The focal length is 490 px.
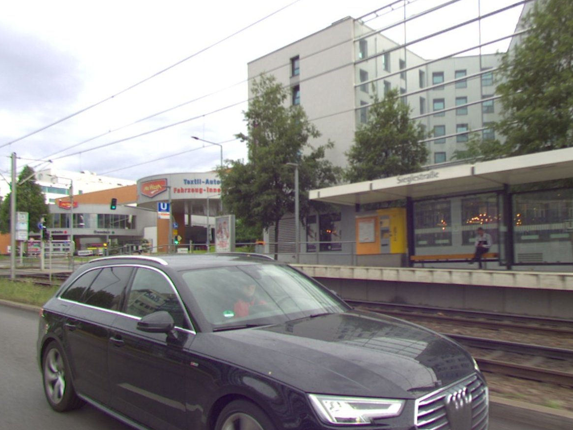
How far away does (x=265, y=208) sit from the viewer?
37031 millimetres

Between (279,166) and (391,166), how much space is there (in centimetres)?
975

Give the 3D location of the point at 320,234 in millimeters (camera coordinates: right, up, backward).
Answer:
(3436, -1869, -48367)

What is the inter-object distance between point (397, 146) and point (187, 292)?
27.2 metres

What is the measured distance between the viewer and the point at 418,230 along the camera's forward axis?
1681 cm

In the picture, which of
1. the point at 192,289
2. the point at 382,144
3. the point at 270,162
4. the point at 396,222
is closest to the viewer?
the point at 192,289

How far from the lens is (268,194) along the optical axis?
121 feet

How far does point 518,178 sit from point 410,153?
1792 centimetres

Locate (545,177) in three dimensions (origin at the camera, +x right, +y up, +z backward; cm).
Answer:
(723, 104, -1313)

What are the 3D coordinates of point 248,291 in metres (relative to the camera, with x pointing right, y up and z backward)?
(-0.39, -0.78, -5.18)

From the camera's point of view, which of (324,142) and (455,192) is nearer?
(455,192)

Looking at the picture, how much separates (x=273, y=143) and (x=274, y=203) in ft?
24.8

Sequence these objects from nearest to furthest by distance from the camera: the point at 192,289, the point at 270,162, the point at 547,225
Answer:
1. the point at 192,289
2. the point at 547,225
3. the point at 270,162

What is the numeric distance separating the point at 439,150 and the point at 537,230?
39469 millimetres

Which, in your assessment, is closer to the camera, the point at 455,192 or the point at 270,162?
the point at 455,192

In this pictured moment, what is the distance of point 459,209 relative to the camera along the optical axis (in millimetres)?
37243

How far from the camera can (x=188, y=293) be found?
556cm

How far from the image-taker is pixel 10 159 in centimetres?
3214

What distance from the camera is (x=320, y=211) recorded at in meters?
41.0

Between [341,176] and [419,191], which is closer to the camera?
[419,191]

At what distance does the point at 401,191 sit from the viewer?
1571 cm

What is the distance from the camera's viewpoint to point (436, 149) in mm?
51504

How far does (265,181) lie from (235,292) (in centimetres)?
3140
